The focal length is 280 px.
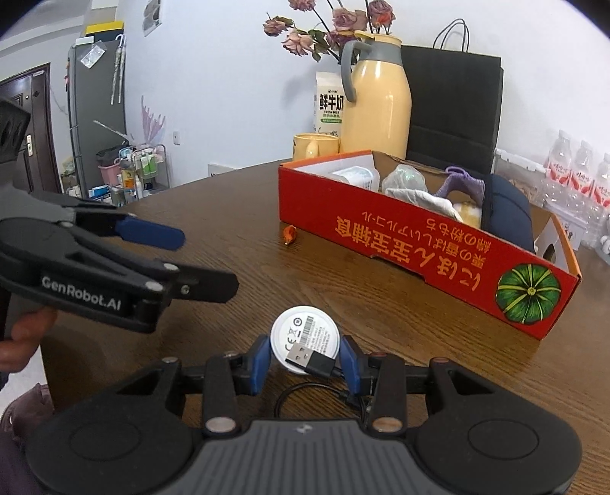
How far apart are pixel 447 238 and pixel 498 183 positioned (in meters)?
0.145

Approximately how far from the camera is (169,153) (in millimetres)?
1568

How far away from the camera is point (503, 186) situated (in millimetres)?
264

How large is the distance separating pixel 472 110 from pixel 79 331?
27.59 inches

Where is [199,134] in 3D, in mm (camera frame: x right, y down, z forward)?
(-558, -733, 1281)

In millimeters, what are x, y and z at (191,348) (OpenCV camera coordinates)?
(-79, 51, 181)

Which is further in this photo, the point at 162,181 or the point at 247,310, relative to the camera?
the point at 162,181

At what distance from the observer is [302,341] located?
0.143m

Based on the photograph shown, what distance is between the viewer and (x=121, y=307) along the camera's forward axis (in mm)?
91

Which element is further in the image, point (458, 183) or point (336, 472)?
point (458, 183)

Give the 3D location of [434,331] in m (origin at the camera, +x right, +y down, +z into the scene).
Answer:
(0.100, 0.044, 0.201)

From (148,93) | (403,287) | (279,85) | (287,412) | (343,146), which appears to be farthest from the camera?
(148,93)

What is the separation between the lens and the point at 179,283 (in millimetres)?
132

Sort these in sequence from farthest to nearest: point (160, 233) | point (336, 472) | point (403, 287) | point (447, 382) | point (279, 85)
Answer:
point (279, 85), point (403, 287), point (160, 233), point (447, 382), point (336, 472)

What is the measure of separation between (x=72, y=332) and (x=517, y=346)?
1.239 feet

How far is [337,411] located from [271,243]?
0.201 meters

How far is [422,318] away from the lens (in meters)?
0.214

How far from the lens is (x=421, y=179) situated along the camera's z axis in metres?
0.353

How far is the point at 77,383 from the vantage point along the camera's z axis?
0.461ft

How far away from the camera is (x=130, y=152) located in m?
1.578

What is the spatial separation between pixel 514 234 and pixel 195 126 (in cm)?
152.2

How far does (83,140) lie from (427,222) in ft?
9.386

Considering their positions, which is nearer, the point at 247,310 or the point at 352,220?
the point at 247,310
